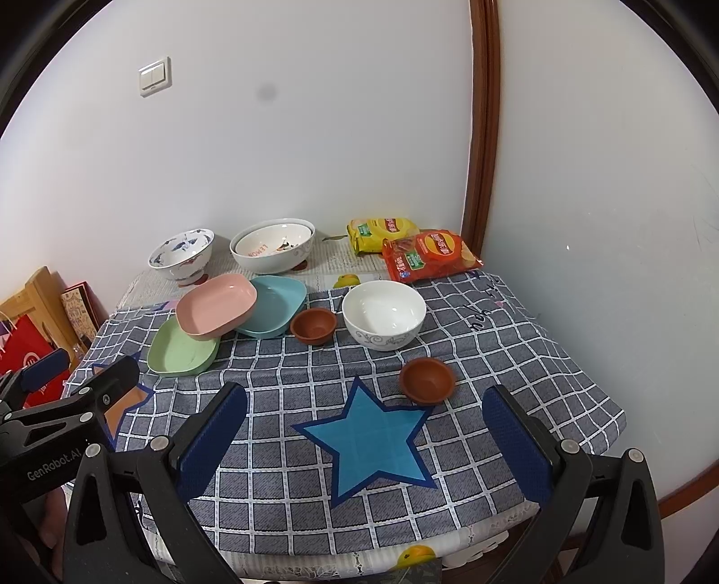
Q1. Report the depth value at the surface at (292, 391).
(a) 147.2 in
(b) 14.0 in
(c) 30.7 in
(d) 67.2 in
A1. (b)

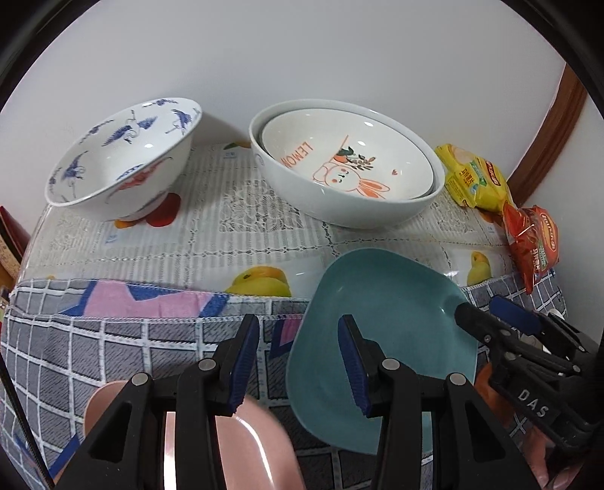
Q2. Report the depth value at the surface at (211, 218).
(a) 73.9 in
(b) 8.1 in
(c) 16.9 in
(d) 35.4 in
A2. (b)

